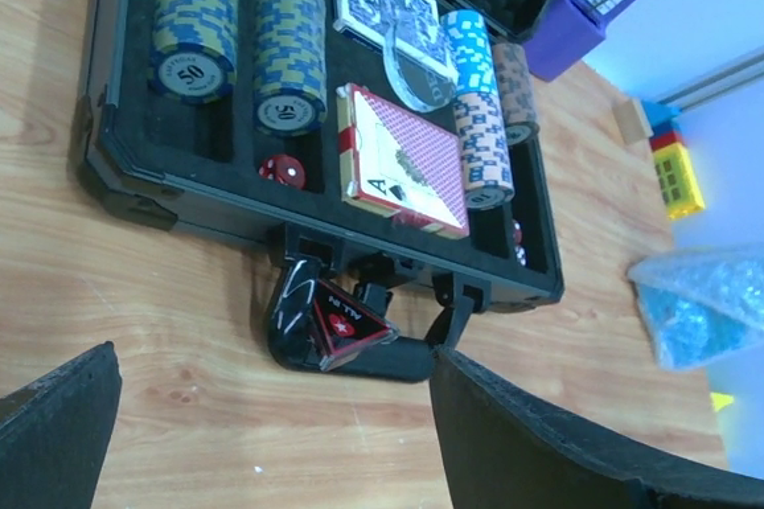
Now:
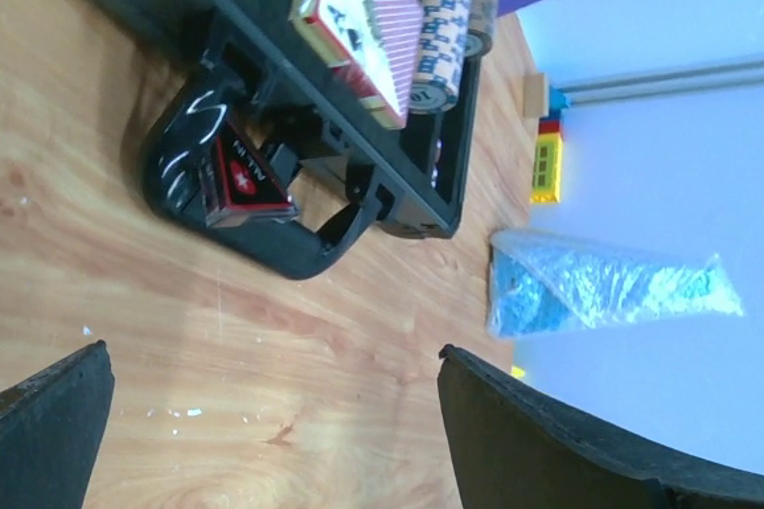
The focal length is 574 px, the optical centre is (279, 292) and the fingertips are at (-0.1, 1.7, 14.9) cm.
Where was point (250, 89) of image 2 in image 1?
[326, 261]
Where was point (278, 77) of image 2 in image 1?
[345, 244]
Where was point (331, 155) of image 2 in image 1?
[409, 280]
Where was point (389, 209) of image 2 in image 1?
[481, 301]
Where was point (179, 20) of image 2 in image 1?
[264, 233]
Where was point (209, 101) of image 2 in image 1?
[299, 281]
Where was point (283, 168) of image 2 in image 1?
[376, 301]
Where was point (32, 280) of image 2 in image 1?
[211, 442]
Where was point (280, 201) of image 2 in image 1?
[379, 330]
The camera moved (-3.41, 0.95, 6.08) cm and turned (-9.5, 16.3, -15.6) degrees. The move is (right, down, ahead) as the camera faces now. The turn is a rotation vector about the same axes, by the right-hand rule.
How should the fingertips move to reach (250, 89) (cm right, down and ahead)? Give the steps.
Match in image 1: (326, 261)
Lens distortion: small
Corrected for the turn = (326, 261) rotated by (9.5, -16.3, 15.6) degrees = (182, 155)
Disparity in x = 182 − 250 = -68 px
Pixels from centre = 182 − 279 = -97 px
Depth = (focal length × move right − pixels from centre × move ahead) / disparity = (574 × (-3.41) − (-97) × 6.08) / (-68) = (-1957.34 − (-589.76)) / (-68) = -1367.58 / (-68) = 20.1 cm
Right of the camera = (x − centre x) × depth / focal length = (250 − 279) × 20.1 / 574 = -1.0 cm
Down from the camera = (y − centre y) × depth / focal length = (89 − 292) × 20.1 / 574 = -7.1 cm
Offset = (right, down, depth) − fingertips = (-1.0, -7.1, 20.1) − (-0.1, 1.7, 14.9) = (-0.9, -8.8, 5.2) cm
Would closing now pinch that exact spot? no
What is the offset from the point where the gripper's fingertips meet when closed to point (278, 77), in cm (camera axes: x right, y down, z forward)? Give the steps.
Match in image 1: (345, 244)
Lens distortion: small
Corrected for the turn = (345, 244) rotated by (9.5, -16.3, 15.6) degrees = (206, 144)
Disparity in x = 206 − 278 = -72 px
Pixels from centre = 206 − 279 = -73 px
Depth = (focal length × move right − pixels from centre × move ahead) / disparity = (574 × (-3.41) − (-73) × 6.08) / (-72) = (-1957.34 − (-443.84)) / (-72) = -1513.5 / (-72) = 21.0 cm
Right of the camera = (x − centre x) × depth / focal length = (278 − 279) × 21.0 / 574 = 0.0 cm
Down from the camera = (y − centre y) × depth / focal length = (77 − 292) × 21.0 / 574 = -7.9 cm
Offset = (right, down, depth) − fingertips = (0.0, -7.9, 21.0) − (-0.1, 1.7, 14.9) = (0.1, -9.6, 6.1) cm
Would closing now pinch that exact spot? no
